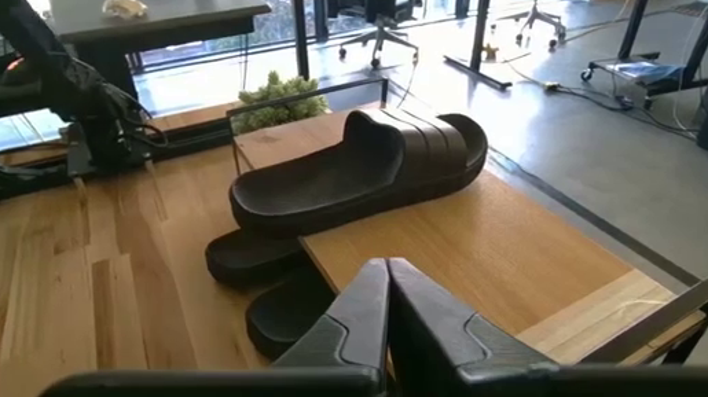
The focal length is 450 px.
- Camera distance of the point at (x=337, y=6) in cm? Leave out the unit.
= 299.9
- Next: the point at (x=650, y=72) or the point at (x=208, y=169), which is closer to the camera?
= point at (x=208, y=169)
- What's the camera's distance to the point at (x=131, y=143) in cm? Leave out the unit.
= 71.8
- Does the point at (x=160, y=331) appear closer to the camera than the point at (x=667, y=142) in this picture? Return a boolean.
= true
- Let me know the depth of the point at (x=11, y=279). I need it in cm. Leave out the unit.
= 51.9
